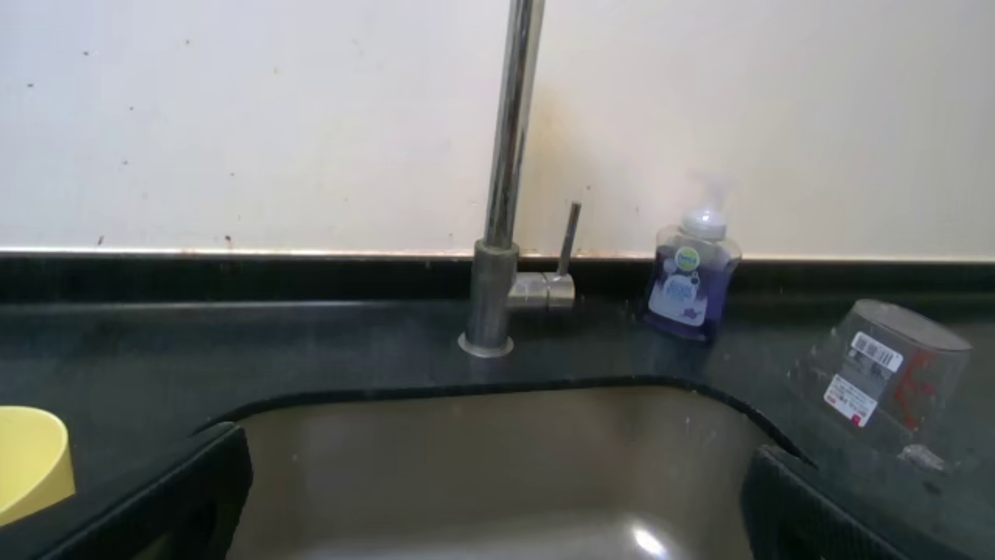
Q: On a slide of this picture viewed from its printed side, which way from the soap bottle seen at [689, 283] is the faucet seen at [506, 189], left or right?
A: Left
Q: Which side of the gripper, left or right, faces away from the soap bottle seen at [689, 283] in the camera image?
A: Left
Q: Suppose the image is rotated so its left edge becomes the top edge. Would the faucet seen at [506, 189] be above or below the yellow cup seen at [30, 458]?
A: Below
